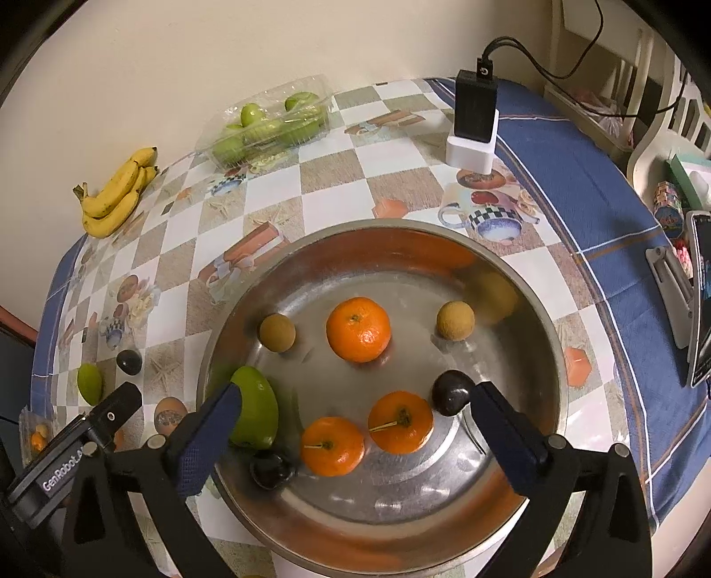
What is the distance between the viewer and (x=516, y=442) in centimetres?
6.6

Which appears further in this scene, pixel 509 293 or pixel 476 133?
pixel 476 133

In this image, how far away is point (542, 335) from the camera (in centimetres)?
13.5

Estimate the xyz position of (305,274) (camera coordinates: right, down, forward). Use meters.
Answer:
(-0.036, -0.023, 0.200)

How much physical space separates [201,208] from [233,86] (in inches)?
9.58

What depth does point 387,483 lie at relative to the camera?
0.146 meters

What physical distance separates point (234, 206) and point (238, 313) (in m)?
0.160

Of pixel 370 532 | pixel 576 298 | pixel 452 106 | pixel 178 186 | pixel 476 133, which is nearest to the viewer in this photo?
pixel 370 532

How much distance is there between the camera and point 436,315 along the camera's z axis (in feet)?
0.600

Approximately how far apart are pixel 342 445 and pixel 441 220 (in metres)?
0.187

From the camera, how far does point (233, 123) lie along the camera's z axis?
1.055 ft

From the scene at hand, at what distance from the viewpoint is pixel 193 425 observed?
7.1 cm

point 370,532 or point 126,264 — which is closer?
point 370,532

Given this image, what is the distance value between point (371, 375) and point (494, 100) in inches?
9.87

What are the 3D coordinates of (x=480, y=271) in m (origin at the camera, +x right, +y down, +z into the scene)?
(0.083, -0.023, 0.166)

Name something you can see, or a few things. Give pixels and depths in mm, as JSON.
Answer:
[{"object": "smooth green fruit", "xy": [257, 408], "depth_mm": 153}, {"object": "dark plum", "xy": [453, 392], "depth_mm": 143}, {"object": "metal bowl", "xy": [511, 326], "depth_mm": 156}]

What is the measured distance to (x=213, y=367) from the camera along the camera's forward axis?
0.170m

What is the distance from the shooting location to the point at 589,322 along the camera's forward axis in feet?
0.505
